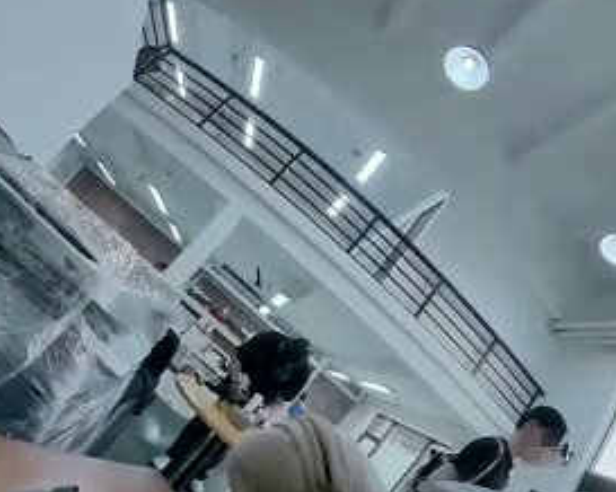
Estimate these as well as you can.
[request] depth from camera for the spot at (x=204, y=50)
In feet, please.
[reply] 17.4
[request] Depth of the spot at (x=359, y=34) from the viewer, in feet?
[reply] 15.1
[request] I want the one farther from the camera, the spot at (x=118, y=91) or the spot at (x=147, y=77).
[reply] spot at (x=147, y=77)
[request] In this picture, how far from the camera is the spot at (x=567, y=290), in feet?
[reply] 16.2
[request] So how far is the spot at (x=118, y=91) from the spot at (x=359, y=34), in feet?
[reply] 11.8
